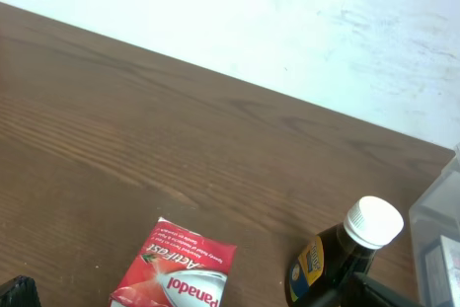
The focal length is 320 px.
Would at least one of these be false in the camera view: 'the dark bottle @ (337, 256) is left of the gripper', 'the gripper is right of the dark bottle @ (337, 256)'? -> Yes
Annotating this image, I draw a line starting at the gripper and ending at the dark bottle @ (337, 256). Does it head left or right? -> Right
